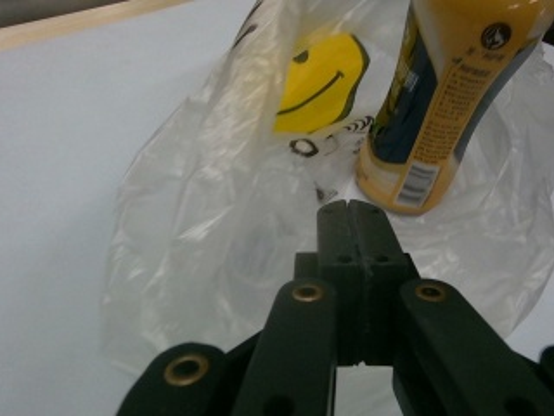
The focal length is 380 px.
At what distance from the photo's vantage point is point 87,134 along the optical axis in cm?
25.0

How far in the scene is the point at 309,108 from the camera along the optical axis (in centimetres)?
24.5

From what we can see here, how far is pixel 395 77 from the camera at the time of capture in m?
0.190

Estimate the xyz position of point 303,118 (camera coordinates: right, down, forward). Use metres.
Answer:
(0.018, -0.059, 0.247)

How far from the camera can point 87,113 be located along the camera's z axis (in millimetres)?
264

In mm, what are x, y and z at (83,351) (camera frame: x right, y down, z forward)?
(-80, 60, 165)

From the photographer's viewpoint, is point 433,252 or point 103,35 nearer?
point 433,252

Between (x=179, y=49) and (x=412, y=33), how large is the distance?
0.226m

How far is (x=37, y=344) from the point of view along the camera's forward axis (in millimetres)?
167

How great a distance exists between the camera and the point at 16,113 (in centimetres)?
25.7

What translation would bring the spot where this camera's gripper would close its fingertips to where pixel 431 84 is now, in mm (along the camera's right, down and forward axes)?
(51, -64, 54)

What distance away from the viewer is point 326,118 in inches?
9.86

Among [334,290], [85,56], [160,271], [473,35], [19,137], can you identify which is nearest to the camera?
[334,290]

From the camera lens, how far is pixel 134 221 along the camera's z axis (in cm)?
20.7

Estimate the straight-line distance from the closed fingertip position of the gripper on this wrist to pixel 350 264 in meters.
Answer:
0.035

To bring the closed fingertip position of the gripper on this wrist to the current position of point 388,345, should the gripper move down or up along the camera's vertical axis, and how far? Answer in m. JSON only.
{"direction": "down", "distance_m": 0.021}

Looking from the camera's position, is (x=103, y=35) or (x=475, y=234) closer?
(x=475, y=234)

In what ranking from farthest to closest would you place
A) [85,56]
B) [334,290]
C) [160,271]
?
[85,56]
[160,271]
[334,290]

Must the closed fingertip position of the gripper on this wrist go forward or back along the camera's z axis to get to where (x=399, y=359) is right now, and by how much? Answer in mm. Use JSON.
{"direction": "back", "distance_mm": 41}

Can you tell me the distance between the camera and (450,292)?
6.9cm

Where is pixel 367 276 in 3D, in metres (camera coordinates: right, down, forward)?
(0.019, 0.014, 0.076)

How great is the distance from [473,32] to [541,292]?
0.485ft

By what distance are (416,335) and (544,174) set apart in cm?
27.3

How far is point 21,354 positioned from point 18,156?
122 mm

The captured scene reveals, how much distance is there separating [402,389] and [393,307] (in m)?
0.015

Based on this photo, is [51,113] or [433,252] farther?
[51,113]
